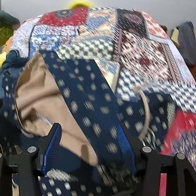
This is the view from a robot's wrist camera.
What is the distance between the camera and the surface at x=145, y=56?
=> About 14.5 inches
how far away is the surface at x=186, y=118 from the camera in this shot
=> About 8.2 inches
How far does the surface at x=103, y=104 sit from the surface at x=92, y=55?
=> About 7.6 inches
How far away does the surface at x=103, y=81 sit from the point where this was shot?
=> About 9.3 inches
